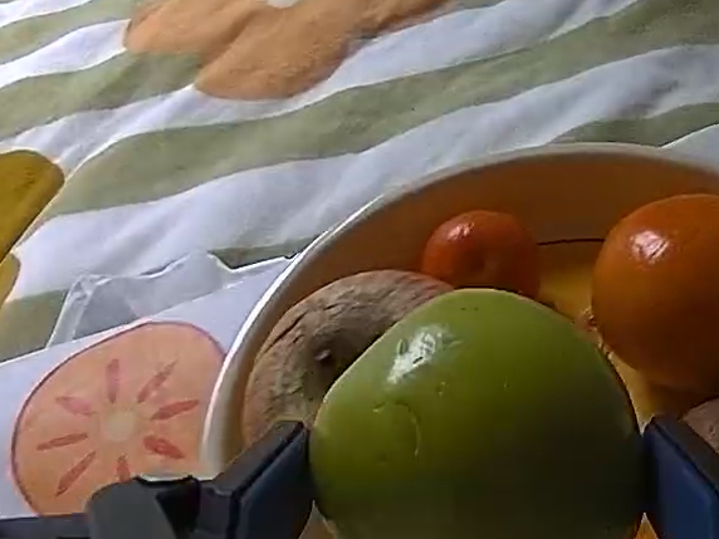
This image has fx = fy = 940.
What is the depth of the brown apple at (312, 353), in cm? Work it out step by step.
Real span ≈ 5.4 cm
Endpoints: (241, 422), (399, 270)
Span in pixels = √((399 - 241)² + (422 - 270)²) = 219 px
Depth = focal length × real span / span in pixels = 940 × 5.4 / 219 = 23.2 cm
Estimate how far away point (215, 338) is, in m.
0.31
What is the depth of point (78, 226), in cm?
61.5
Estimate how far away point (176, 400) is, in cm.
29.3
